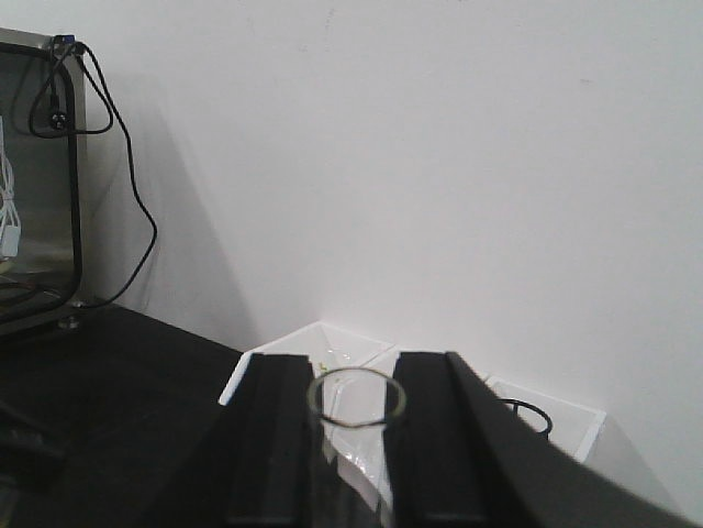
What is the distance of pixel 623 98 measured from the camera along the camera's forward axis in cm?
64.7

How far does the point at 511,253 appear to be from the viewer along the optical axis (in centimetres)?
74.9

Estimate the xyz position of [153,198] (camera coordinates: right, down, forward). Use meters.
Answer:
(-0.420, -0.099, 1.166)

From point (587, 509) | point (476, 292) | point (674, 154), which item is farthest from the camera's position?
point (476, 292)

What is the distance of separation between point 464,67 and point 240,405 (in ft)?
2.383

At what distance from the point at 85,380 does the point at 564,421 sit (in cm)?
76.4

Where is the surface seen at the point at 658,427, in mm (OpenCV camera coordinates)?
(378, 224, 676)

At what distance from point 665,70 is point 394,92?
13.71 inches

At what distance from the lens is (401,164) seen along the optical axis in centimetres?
82.5

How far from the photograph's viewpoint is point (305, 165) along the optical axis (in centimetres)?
92.6

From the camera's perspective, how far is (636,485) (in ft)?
2.296

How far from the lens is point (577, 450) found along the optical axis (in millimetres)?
631

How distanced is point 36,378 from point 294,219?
20.16 inches

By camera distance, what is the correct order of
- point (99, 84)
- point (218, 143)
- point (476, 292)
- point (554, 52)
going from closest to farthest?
1. point (554, 52)
2. point (476, 292)
3. point (218, 143)
4. point (99, 84)

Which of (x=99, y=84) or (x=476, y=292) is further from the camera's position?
(x=99, y=84)

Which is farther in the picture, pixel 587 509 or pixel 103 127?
pixel 103 127

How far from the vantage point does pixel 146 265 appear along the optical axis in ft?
3.982

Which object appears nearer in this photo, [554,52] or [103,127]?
[554,52]

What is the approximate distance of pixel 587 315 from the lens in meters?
0.706

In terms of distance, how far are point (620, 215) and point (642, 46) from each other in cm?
19.4

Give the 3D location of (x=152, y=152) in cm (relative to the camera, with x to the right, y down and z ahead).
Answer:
(-41.5, -19.4, 114.5)

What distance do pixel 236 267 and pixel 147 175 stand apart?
30.3 centimetres

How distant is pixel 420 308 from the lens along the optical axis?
2.768 ft
